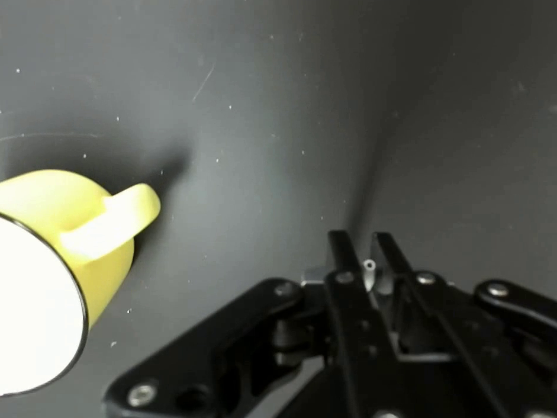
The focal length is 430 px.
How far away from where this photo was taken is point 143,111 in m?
0.251

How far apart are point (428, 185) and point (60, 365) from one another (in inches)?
8.63

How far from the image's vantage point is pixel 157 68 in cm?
24.3

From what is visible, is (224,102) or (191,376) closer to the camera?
(191,376)

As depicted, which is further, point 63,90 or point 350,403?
point 63,90

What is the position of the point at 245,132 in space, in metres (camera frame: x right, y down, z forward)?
(-0.019, -0.045, 0.254)

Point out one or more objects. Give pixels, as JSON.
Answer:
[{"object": "pen", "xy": [369, 274]}]

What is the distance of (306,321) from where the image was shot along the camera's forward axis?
119 millimetres

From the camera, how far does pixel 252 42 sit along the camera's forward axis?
0.238 metres

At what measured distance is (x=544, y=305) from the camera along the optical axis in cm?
11.2

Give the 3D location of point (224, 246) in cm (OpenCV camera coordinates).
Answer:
(-3.4, 2.4, 27.8)

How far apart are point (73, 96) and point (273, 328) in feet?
0.666

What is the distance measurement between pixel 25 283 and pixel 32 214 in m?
0.030

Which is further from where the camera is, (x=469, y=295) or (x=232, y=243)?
(x=232, y=243)

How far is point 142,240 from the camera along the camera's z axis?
277 millimetres

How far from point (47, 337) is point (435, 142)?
22.7cm

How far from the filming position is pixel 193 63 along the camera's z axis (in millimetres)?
242

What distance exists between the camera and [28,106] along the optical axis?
251 millimetres
